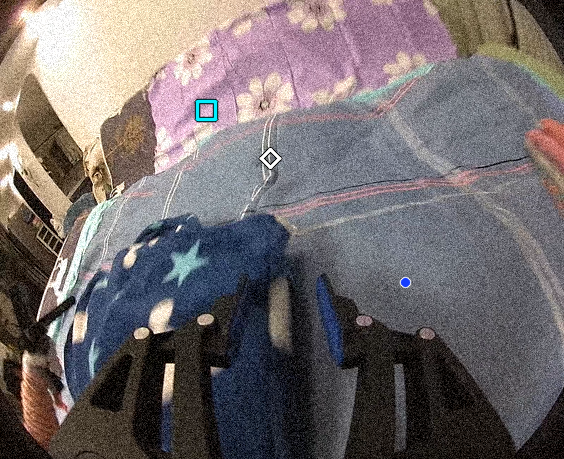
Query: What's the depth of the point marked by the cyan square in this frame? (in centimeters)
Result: I'd estimate 79.7 cm.
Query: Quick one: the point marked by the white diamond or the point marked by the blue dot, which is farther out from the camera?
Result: Farther: the point marked by the white diamond
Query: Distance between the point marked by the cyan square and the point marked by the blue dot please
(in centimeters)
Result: About 94.1 cm, straight-line.
